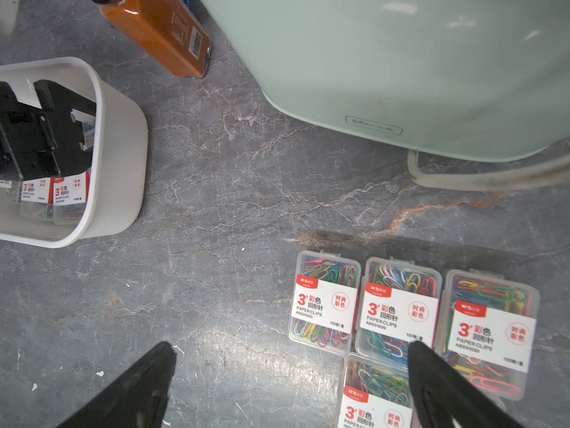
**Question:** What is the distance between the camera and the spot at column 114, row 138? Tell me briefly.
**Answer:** It's about 22.4 centimeters away.

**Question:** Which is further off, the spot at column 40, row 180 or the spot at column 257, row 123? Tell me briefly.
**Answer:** Farther: the spot at column 40, row 180

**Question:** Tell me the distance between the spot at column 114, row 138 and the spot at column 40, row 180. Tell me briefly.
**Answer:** Straight line: 15.2 centimeters.

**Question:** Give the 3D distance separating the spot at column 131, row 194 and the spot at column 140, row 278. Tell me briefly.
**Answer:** Around 8.9 centimeters.

